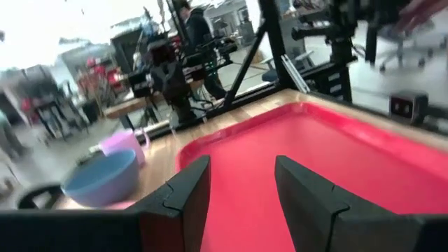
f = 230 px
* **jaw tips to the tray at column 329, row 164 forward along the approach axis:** 23 centimetres
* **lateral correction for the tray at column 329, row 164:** right
